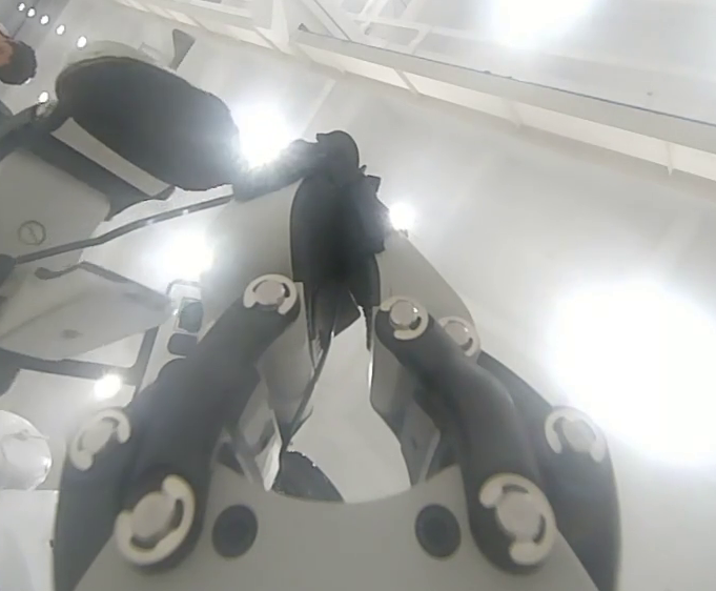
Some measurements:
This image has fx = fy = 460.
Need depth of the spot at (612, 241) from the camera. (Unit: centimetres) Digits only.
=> 346
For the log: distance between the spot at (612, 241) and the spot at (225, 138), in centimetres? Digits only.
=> 384
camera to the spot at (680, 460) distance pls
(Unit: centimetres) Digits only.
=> 322
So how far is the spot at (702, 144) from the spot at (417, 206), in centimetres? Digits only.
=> 224
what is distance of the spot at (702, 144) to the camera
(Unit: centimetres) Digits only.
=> 293
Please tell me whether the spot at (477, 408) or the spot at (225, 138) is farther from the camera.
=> spot at (225, 138)
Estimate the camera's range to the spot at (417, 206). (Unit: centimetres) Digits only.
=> 444
